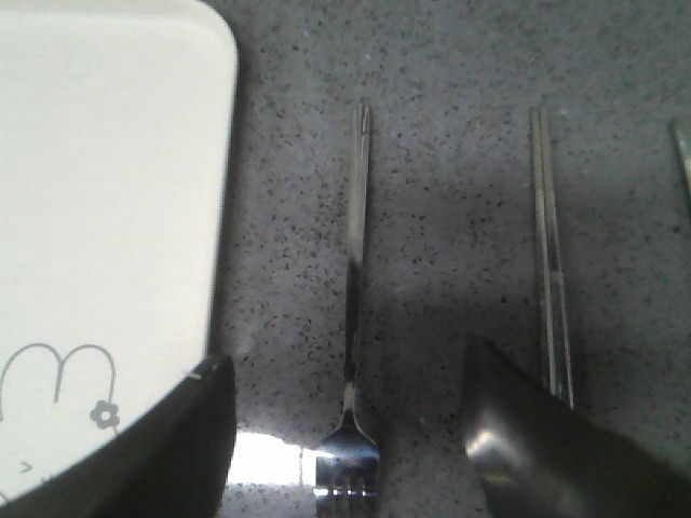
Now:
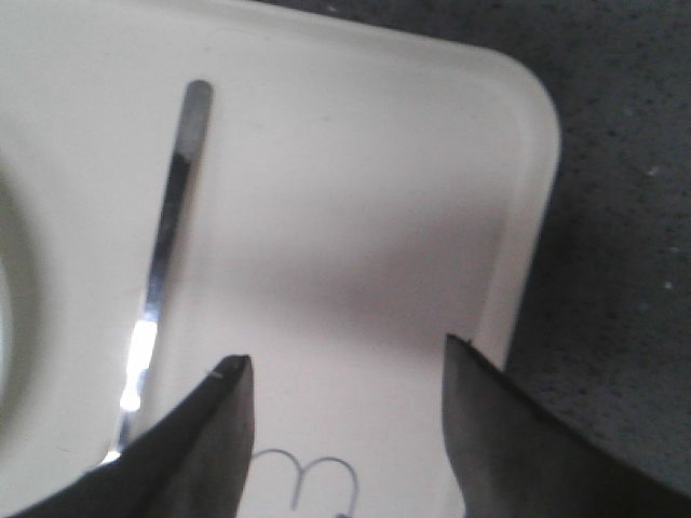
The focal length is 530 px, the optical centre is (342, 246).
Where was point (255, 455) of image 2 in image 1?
[19, 354]
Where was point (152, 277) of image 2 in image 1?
out of view
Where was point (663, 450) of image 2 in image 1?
[393, 297]
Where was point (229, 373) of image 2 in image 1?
on the gripper
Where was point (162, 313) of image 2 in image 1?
out of view
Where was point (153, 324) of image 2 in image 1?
out of view
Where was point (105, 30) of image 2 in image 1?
out of view
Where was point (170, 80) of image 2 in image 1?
out of view
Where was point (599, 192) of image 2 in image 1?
[294, 92]
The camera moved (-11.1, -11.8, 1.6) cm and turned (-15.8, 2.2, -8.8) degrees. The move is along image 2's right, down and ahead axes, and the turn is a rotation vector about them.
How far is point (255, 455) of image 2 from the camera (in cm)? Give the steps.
In image 1: (19, 354)
Lens distortion: small
Corrected for the turn = (19, 354) rotated by (15.8, -2.2, 8.8) degrees = (-10, 155)
Disparity in y = 155 - 455 = -300 px
Pixels from centre = 155 - 246 = -91 px
Depth = (focal length * move down - pixels from centre * move ahead) / disparity = (530 * (-11.8) - (-91) * 1.6) / (-300) = (-6254 - (-145.6)) / (-300) = -6108.4 / (-300) = 20.4 cm
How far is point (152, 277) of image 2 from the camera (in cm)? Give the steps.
In image 1: out of view, so can't triangulate
Depth by eye: about 19.6 cm
